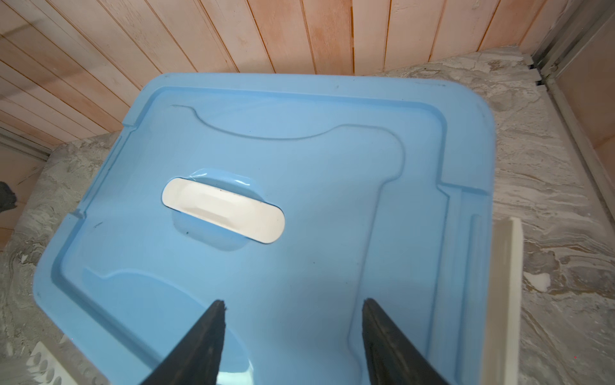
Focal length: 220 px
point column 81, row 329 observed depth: 0.157 m
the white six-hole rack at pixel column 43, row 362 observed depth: 0.320 m
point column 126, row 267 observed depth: 0.168 m
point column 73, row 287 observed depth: 0.180 m
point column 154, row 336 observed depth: 0.144 m
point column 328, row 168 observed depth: 0.146 m
